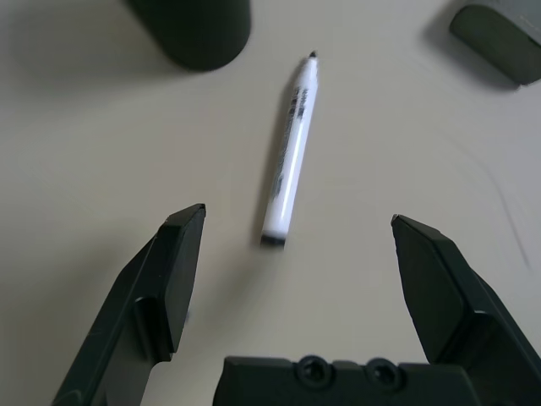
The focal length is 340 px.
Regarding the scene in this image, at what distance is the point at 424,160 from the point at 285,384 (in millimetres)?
168

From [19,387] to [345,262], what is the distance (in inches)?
8.01

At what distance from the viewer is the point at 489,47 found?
0.636ft

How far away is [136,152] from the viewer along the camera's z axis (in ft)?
0.667

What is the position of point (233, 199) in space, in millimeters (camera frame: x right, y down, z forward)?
(-22, -3, 197)

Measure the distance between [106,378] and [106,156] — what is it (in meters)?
0.168

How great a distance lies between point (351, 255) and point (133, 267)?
5.14 inches

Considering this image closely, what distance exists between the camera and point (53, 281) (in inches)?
7.80

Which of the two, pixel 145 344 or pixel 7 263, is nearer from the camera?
pixel 145 344

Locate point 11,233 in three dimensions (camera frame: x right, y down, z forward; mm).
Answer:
(-159, 19, 203)

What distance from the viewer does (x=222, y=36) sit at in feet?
0.595

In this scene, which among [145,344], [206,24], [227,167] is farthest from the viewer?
[227,167]

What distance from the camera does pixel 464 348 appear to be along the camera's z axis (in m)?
0.082

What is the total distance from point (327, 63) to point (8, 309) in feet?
0.800

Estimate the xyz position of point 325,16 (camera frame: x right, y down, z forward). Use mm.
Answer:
(34, -116, 206)

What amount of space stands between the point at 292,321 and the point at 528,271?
13.2 cm

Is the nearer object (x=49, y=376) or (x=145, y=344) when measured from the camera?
(x=145, y=344)

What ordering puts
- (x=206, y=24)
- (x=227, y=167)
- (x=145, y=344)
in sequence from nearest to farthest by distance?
(x=145, y=344), (x=206, y=24), (x=227, y=167)

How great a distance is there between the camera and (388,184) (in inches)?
7.52

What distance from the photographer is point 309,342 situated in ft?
0.609

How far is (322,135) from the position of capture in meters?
0.198

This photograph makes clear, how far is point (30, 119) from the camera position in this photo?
20.9 cm
